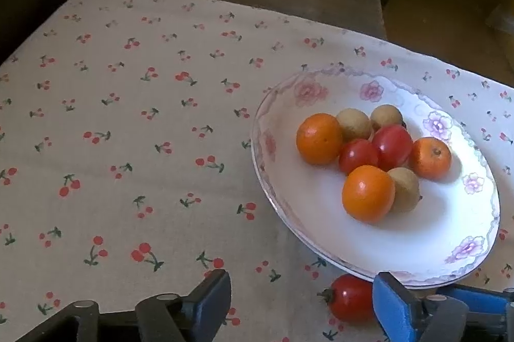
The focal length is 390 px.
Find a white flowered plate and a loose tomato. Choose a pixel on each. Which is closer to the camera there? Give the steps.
White flowered plate: at (460, 224), depth ≈ 26.2 cm
Loose tomato: at (349, 299), depth ≈ 19.9 cm
Depths: 19.9 < 26.2
Answer: loose tomato
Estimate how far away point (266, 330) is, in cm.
20.0
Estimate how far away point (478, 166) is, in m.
0.282
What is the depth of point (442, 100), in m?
0.371
